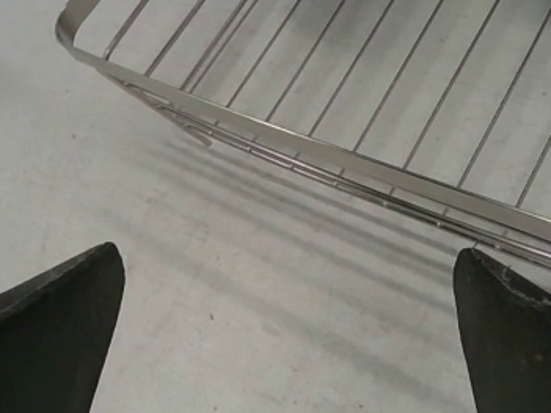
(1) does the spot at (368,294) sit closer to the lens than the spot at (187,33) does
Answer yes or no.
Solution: Yes.
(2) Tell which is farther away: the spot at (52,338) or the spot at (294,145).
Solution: The spot at (294,145).
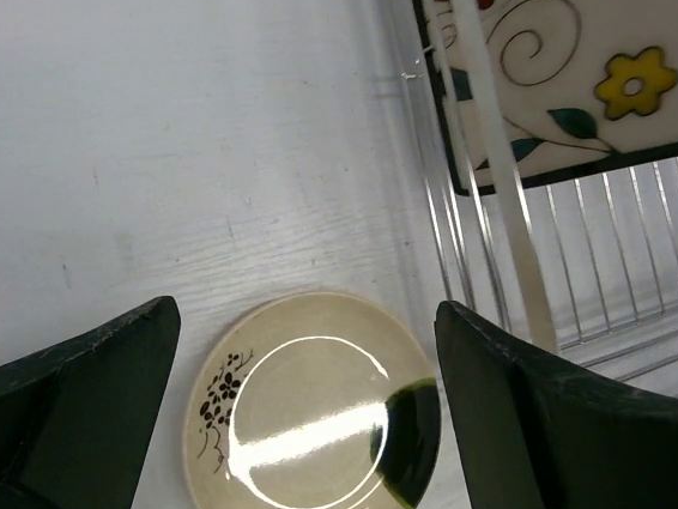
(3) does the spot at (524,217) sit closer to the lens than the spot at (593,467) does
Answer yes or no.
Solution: No.
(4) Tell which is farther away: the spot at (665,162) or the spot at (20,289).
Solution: The spot at (665,162).
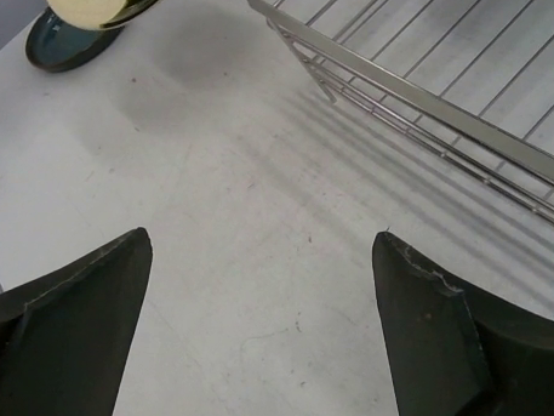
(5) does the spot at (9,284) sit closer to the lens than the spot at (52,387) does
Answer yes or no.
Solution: No.
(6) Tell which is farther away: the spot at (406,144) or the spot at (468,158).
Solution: The spot at (406,144).
